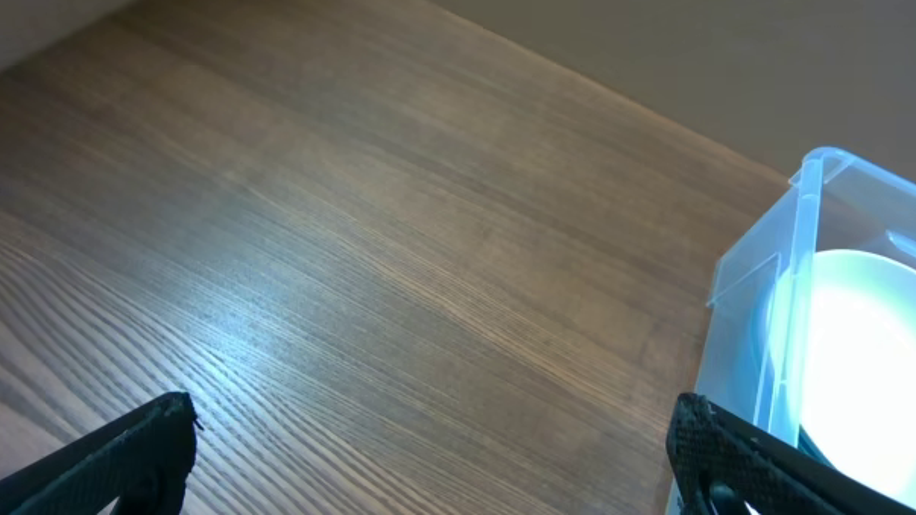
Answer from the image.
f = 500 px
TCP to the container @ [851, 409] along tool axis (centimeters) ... 21.4
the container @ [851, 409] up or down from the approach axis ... down
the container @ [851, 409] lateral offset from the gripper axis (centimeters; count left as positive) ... -32.3
